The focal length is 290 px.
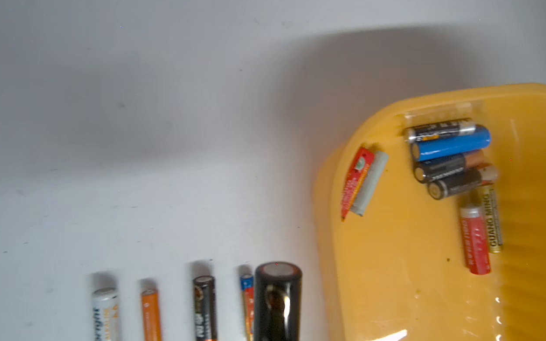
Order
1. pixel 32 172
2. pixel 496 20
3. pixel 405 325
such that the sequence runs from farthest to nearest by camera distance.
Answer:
pixel 496 20
pixel 405 325
pixel 32 172

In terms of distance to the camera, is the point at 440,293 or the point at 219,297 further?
the point at 440,293

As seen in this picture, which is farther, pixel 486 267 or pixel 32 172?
pixel 486 267

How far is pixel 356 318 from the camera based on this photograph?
0.199 metres

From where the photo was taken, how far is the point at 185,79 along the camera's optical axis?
19.2 centimetres

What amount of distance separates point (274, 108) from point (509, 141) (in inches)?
6.57

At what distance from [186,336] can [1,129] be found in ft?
0.522

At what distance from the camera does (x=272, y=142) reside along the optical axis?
19.8cm

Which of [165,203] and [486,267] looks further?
[486,267]

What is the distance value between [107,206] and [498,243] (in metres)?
0.271

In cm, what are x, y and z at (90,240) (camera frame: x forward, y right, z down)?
(17.8, -11.1, 4.1)

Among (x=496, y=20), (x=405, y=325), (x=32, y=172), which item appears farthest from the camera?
(x=496, y=20)

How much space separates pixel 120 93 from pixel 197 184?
69 millimetres

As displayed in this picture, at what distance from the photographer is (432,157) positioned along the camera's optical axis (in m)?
0.202

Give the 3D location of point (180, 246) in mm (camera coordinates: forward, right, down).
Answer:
(186, -59, 46)

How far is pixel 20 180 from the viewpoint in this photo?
0.570ft

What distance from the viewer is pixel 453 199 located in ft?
0.709

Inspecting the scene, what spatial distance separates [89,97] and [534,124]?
0.276m

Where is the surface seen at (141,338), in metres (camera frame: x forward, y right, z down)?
(0.179, -0.083, 0.100)

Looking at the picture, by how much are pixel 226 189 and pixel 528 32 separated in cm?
26.0

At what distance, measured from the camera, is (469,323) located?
0.215 m

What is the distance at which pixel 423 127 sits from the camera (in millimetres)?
195

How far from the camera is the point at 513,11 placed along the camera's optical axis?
0.234m
